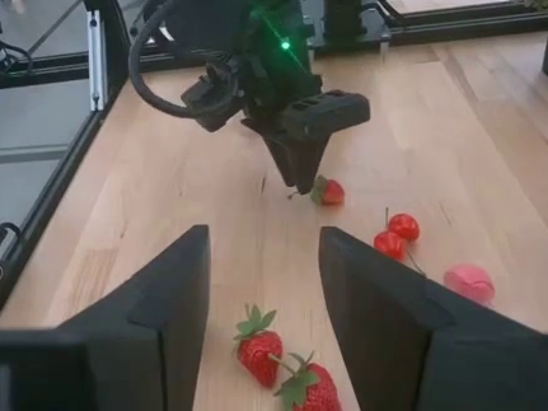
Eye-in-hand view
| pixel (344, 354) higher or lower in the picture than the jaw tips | lower |
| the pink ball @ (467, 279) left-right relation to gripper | right |
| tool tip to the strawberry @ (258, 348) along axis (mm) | 127 |
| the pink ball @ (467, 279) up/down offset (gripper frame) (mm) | 115 down |
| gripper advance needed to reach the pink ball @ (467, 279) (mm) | 158 |
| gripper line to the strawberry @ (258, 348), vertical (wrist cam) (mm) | 149 down |
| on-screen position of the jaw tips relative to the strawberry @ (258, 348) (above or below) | above |
